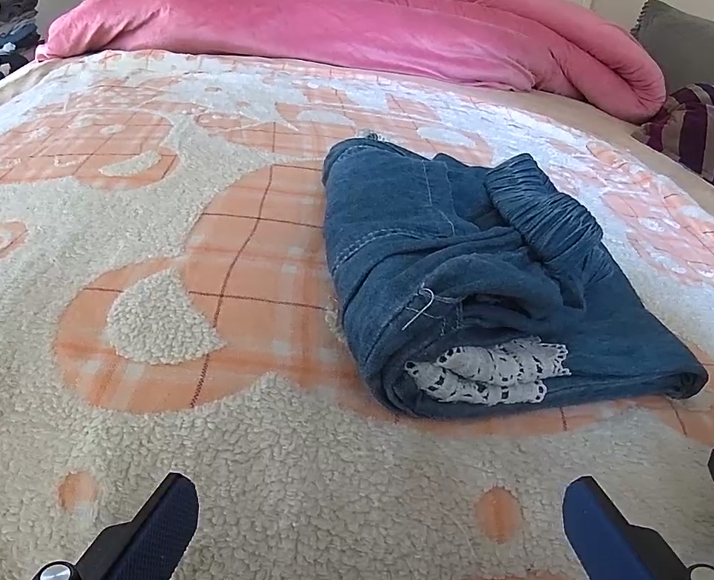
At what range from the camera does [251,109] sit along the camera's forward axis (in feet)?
1.47

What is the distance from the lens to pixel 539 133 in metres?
0.59

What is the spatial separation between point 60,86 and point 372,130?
47.4 cm

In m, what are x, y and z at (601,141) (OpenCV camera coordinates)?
(0.425, -0.280, 0.698)

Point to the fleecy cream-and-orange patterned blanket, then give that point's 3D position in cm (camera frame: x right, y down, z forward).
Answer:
(15, 386), at (-13.9, 3.3, 14.3)

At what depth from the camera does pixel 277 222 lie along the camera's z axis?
0.892ft

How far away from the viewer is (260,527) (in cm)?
12.5

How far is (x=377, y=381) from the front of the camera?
0.16 m

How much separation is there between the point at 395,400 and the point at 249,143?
283mm

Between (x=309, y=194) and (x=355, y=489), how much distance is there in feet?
0.70

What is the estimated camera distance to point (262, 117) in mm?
426

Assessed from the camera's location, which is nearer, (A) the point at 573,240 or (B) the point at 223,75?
(A) the point at 573,240

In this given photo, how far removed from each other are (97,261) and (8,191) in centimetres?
14.9

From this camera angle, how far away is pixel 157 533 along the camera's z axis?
0.08m

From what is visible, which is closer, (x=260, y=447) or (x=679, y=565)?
(x=679, y=565)

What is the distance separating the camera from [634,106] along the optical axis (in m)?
1.11

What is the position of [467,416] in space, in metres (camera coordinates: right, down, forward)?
(0.044, 0.049, 0.171)
